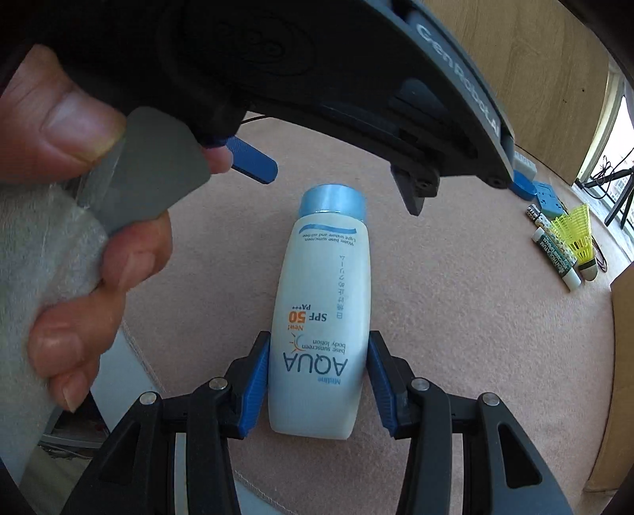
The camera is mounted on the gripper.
### distance camera the white sunscreen bottle
11.0 centimeters

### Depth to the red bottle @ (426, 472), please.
no red bottle visible

### Can you see a pink mat?
yep

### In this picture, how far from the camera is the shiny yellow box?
shiny yellow box not found

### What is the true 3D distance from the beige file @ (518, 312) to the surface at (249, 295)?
not in this picture

